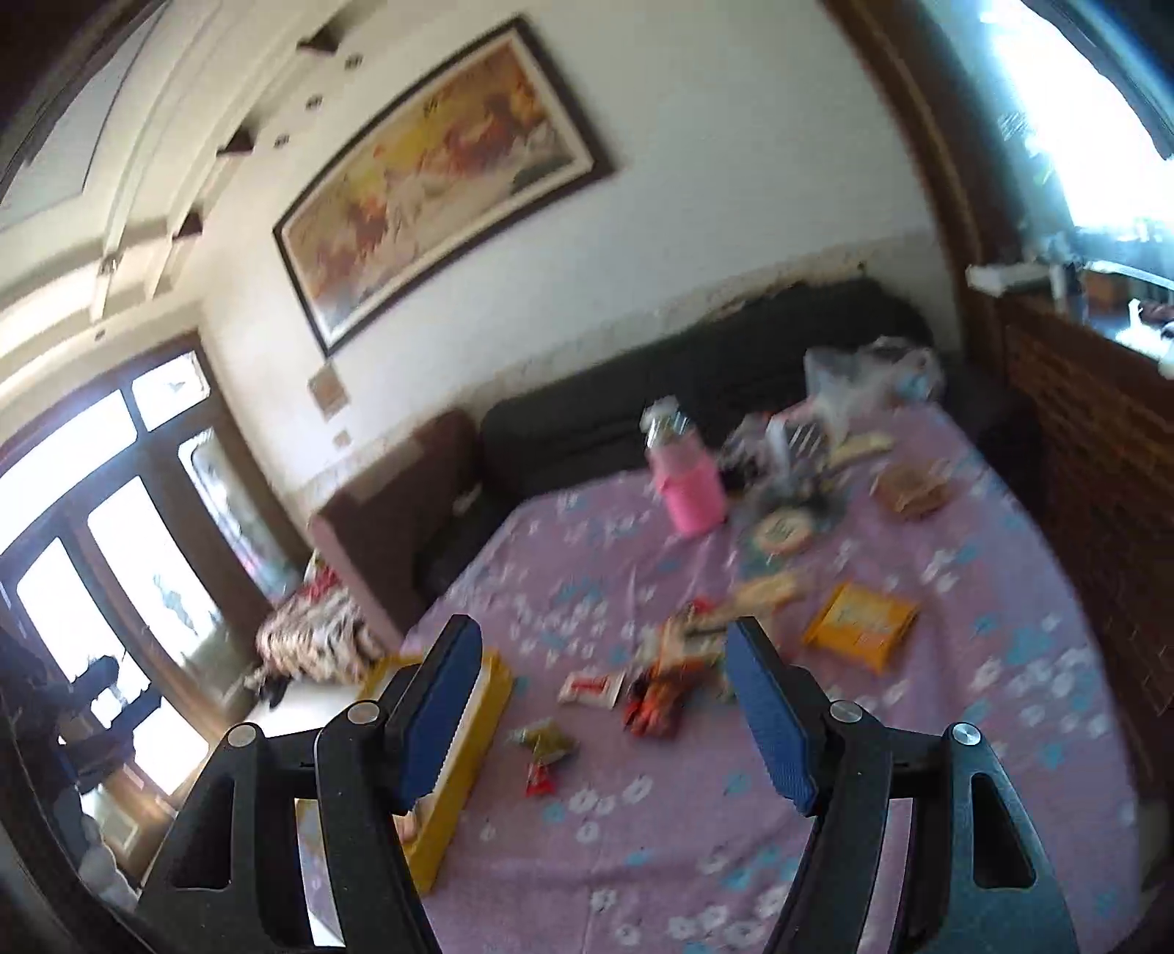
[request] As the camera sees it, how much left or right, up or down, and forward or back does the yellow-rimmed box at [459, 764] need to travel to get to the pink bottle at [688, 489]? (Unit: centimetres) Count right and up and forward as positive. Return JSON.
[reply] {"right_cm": 26.2, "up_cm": 28.3, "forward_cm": 22.1}
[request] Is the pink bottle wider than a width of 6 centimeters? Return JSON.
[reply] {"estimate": true}
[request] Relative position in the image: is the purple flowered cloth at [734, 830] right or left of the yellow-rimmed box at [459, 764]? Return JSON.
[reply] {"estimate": "right"}
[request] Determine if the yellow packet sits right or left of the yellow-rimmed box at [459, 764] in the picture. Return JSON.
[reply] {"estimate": "right"}
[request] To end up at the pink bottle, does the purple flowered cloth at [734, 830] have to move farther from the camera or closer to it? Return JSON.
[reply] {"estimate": "farther"}
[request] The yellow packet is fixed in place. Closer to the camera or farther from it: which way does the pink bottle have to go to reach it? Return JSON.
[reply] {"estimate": "closer"}
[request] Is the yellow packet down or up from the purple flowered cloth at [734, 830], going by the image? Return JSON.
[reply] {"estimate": "up"}
